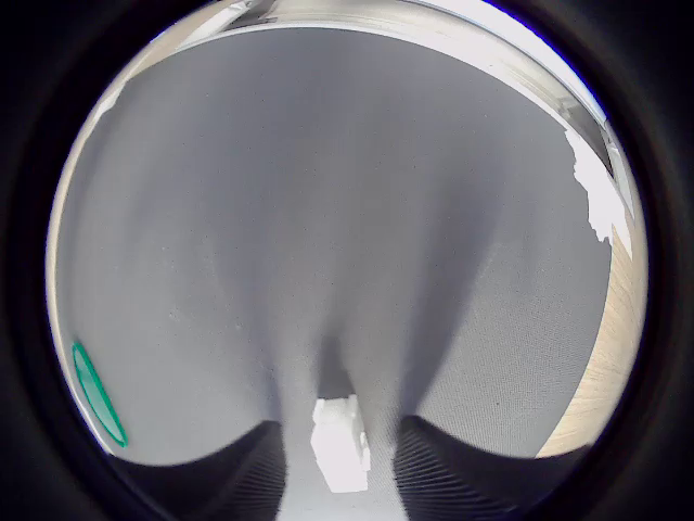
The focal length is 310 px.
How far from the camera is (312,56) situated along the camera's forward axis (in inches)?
3.11

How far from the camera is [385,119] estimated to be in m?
0.079

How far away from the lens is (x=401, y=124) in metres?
0.079

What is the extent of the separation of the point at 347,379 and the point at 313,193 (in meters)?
0.051

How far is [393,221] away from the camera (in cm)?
7.9

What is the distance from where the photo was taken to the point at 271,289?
0.081 metres

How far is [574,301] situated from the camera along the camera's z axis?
0.077 m

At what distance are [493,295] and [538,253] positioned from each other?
0.022 metres

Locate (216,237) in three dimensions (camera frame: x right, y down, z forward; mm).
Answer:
(-39, -9, 81)

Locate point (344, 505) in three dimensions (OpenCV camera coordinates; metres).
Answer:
(-0.002, 0.096, 0.081)

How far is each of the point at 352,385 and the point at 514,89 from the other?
0.123 m

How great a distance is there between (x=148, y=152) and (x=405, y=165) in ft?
0.323

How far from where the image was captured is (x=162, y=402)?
83 millimetres

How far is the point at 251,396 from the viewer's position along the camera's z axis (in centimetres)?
8.1

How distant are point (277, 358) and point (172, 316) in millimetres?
39

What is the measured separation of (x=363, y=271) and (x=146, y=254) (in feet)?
0.246

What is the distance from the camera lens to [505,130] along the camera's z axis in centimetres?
7.7

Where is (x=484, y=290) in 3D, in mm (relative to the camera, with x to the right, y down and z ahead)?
(37, 6, 78)
